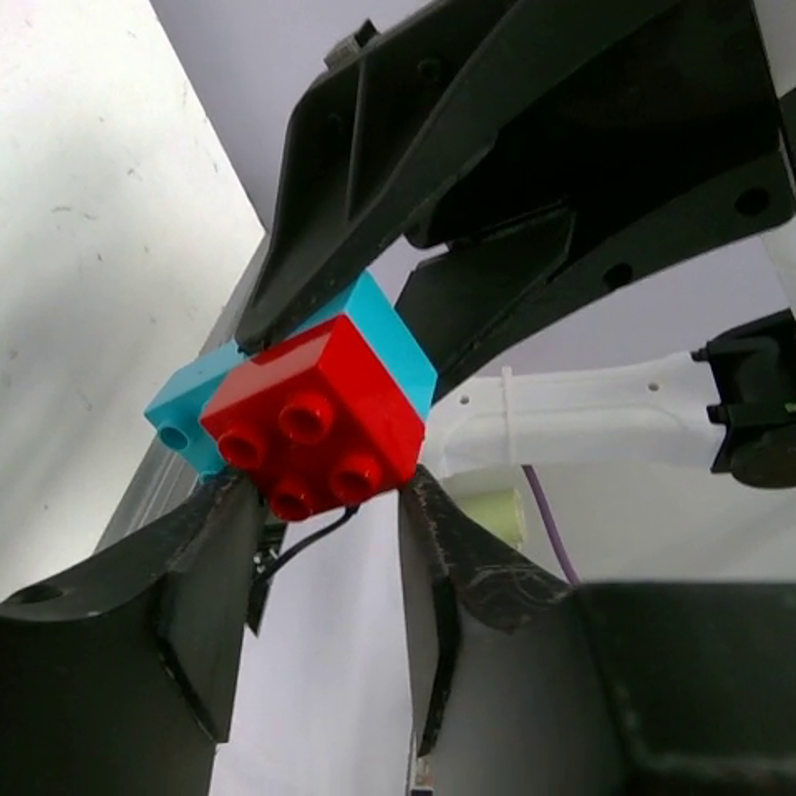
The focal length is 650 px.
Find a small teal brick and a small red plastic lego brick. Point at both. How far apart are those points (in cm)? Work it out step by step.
Small teal brick: at (360, 302), depth ≈ 13.5 cm
Small red plastic lego brick: at (309, 415), depth ≈ 11.8 cm
Gap across the image ≈ 2.5 cm
Depth gap = 13.5 - 11.8 = 1.7 cm
Distance = √(gap across the image² + depth gap²) = √(2.5² + 1.7²) = 3.0 cm
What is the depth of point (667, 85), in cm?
14.7
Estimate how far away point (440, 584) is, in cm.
7.9
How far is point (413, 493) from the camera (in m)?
0.12
